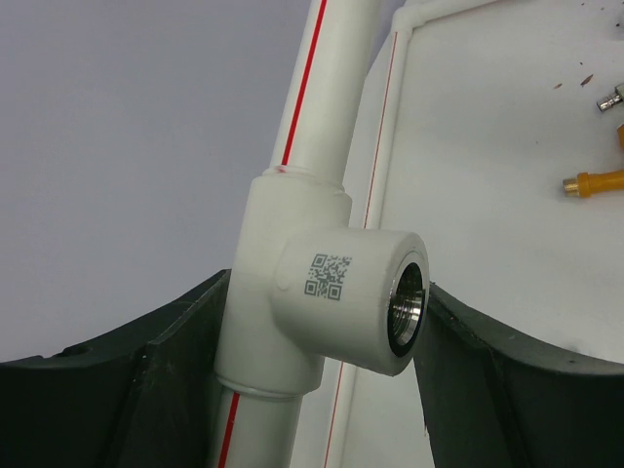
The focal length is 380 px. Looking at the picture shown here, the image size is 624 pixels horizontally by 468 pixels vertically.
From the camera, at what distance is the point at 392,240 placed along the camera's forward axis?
0.097m

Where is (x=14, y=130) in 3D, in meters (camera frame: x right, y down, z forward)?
(-0.295, -0.102, 0.367)

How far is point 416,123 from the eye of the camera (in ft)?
1.790

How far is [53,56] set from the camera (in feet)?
1.195

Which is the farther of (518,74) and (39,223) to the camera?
(518,74)

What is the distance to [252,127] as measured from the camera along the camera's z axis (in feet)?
1.795

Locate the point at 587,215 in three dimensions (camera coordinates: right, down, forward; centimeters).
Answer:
(28.5, -2.0, 39.6)

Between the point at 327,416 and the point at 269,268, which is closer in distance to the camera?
the point at 269,268

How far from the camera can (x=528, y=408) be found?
59 mm

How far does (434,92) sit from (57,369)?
0.574 m

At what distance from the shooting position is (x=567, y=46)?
452mm

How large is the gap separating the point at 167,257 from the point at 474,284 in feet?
1.347

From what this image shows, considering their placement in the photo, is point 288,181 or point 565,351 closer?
point 565,351

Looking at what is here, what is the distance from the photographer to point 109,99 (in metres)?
0.412

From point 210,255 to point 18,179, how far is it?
264mm

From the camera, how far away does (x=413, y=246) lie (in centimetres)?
10.2
